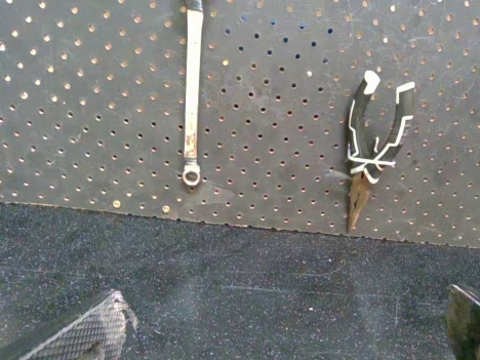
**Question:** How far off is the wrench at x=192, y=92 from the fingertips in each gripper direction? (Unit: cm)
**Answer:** left 9.6, up 1.2, forward 24.4

